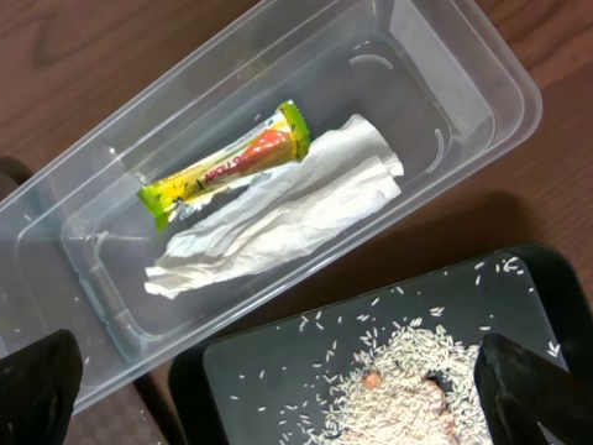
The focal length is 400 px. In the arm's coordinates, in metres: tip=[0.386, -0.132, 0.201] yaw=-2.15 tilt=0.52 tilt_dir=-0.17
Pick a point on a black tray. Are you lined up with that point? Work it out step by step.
Black tray: at (528, 303)
Spot straight below the gripper: (336, 279)
Error right in the picture: about 0.128 m
Error up in the picture: about -0.012 m
Picture right, in the arm's axes = (cos(yaw), sin(yaw)) = (cos(-2.15), sin(-2.15)) = (-0.547, -0.837)
Picture up, in the arm's axes = (-sin(yaw), cos(yaw)) = (0.837, -0.547)
Move = error right * picture right + error up * picture up = 0.128 * (-0.547, -0.837) + (-0.012) * (0.837, -0.547) = (-0.080, -0.101) m
Target = tip + move = (0.386, -0.132) + (-0.080, -0.101) = (0.306, -0.233) m
Length of the move = sqrt((-0.080)^2 + (-0.101)^2) = 0.129 m
Lined up (within 0.02 m)? 0.129 >= 0.02, so no
